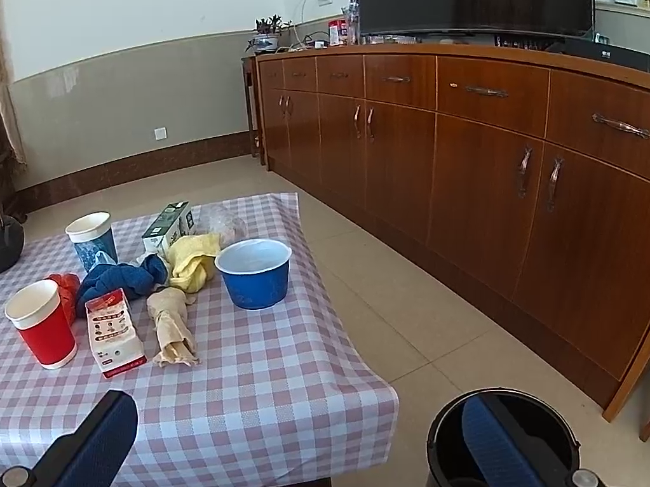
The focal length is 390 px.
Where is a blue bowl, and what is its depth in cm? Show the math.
Location: (257, 274)
Edges: (221, 274), (288, 274)
Apparent size = 288 - 221 = 67 px
True size ≈ 7.2 cm
Depth = focal length · true size / apparent size = 390 · 7.2 / 67 = 41.9 cm
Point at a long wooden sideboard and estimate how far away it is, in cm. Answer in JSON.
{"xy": [550, 185], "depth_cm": 73.6}
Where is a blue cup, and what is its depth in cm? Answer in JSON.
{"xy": [91, 234], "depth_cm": 48.7}
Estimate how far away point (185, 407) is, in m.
0.319
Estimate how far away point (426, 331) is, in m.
1.057
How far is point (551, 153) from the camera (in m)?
0.716
